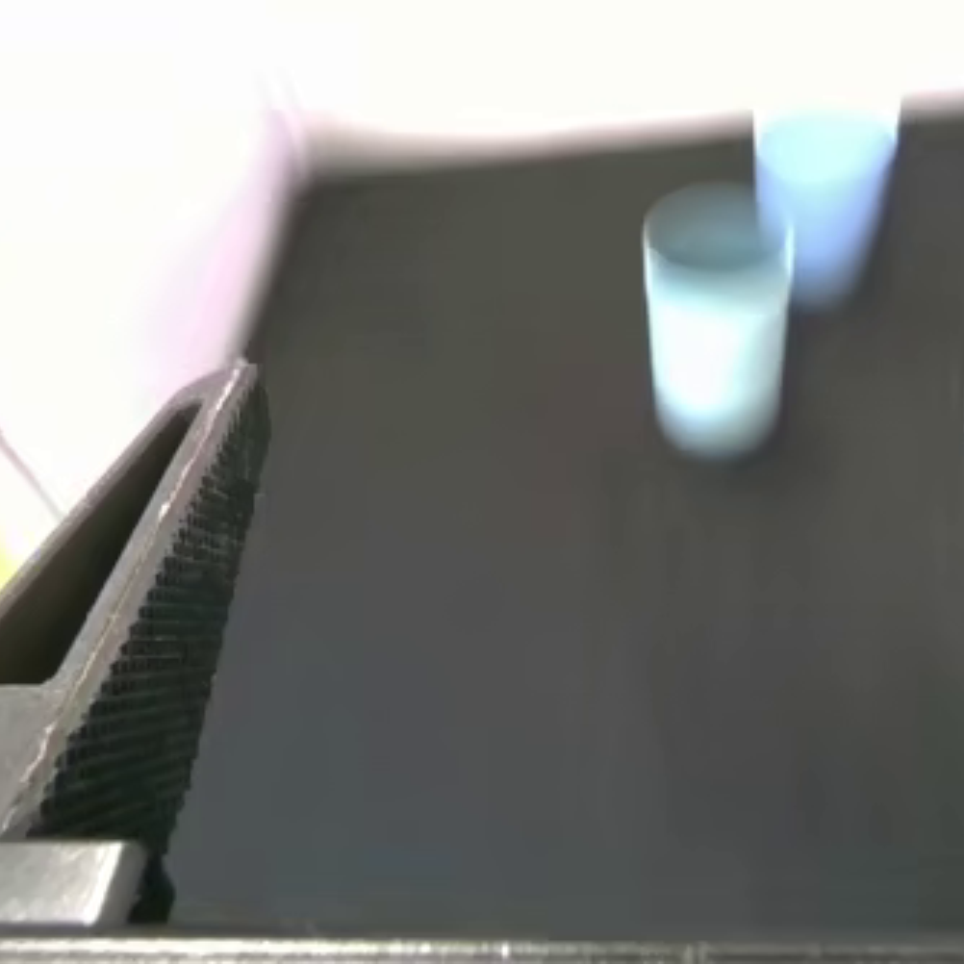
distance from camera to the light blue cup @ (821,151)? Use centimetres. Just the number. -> 52.4
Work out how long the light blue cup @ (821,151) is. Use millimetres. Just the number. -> 112
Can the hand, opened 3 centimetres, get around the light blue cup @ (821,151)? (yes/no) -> no
